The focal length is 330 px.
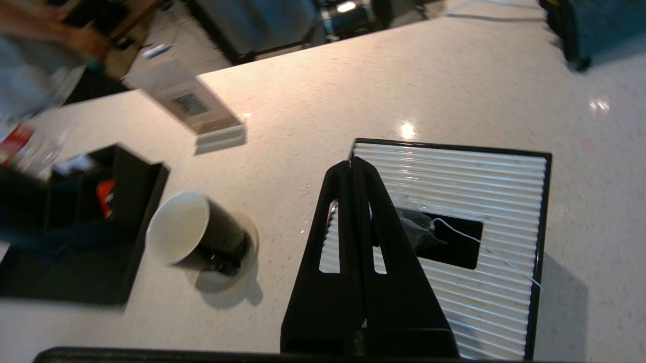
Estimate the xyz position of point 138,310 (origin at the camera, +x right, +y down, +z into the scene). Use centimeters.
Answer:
(-27.0, 18.6, 46.8)

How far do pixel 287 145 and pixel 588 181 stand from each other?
1.194ft

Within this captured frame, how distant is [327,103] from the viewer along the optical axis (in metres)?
0.496

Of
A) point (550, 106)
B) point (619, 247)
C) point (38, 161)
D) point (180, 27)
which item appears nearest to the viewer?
point (619, 247)

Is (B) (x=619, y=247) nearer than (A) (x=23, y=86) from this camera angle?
Yes

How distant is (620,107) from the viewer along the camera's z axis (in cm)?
33.6

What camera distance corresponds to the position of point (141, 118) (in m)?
0.684

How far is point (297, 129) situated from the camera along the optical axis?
0.498m

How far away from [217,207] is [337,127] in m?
0.199

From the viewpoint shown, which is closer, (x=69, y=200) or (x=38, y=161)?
(x=69, y=200)

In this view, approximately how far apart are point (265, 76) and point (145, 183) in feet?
0.903

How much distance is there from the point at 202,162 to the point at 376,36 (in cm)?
35.4

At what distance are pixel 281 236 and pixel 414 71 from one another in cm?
29.2

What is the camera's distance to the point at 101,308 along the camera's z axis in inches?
19.53

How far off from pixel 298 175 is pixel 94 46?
0.981 meters

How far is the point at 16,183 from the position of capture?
0.522 metres

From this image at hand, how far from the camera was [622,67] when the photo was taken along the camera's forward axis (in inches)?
13.91

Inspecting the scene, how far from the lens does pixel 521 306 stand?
0.170 m

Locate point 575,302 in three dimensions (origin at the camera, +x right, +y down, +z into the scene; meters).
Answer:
(0.218, 0.105, 0.280)

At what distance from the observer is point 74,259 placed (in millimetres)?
568

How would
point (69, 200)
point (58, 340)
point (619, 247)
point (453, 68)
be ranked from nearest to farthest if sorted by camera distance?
point (619, 247) < point (453, 68) < point (58, 340) < point (69, 200)

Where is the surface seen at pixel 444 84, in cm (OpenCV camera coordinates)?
(15.8, -13.0, 43.1)

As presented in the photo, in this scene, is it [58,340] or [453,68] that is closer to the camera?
[453,68]
